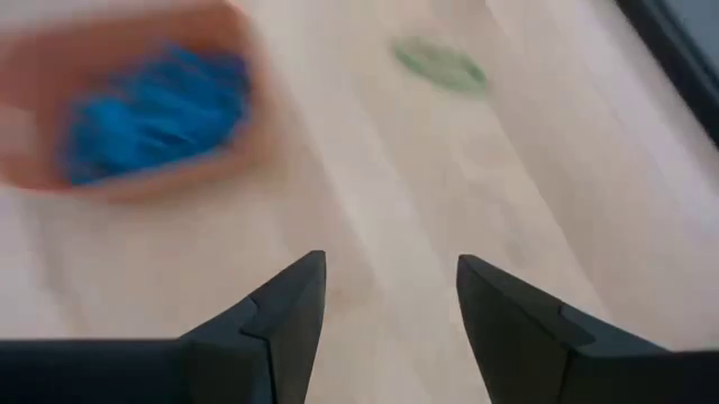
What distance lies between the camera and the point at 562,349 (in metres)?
0.062

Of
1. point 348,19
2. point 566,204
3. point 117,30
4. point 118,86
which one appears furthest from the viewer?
point 348,19

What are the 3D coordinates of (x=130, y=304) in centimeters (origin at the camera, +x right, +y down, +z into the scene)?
(-15.0, 6.6, 23.7)

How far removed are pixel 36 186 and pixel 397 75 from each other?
9.93 inches

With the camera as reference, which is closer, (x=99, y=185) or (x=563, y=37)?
(x=99, y=185)

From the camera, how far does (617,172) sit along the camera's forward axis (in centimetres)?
28.4

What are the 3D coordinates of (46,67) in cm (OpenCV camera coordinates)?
(-19.7, -8.5, 22.7)

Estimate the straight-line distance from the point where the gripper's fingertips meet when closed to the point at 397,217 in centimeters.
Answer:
15.6

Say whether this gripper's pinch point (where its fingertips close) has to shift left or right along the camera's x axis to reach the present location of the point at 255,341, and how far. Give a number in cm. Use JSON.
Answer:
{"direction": "left", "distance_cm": 2.7}

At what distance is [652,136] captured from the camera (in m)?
0.295

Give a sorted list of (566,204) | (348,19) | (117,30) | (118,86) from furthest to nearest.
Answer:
(348,19) > (566,204) > (118,86) > (117,30)

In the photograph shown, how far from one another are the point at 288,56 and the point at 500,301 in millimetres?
269

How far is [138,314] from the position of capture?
236 mm

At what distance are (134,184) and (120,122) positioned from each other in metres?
0.044

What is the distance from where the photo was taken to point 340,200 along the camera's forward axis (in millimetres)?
265

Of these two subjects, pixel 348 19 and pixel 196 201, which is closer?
pixel 196 201

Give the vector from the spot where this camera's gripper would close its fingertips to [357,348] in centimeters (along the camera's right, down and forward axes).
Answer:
(-1.2, 7.7, 13.0)

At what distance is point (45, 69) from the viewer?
227mm

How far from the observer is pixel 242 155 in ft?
0.830

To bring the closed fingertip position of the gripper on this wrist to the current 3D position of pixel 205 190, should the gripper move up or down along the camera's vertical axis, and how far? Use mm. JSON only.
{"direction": "up", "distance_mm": 28}

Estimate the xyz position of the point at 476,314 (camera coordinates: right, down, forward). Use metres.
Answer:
(0.030, 0.028, 0.093)

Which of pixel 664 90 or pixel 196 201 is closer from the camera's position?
pixel 196 201

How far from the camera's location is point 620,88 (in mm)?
305

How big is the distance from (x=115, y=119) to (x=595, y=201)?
35.0 centimetres

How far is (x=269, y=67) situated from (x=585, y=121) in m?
0.259

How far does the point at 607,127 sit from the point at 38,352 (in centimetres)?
35.7

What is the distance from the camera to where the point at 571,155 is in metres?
0.286
